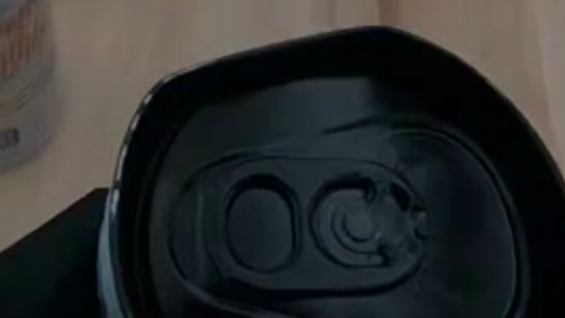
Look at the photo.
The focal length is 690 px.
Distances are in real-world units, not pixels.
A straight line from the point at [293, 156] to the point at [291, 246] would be 11 millimetres long.
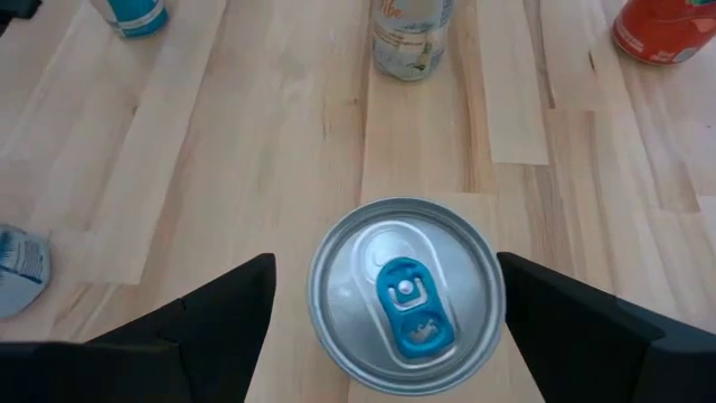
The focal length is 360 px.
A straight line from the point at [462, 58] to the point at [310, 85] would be 130 millimetres long.
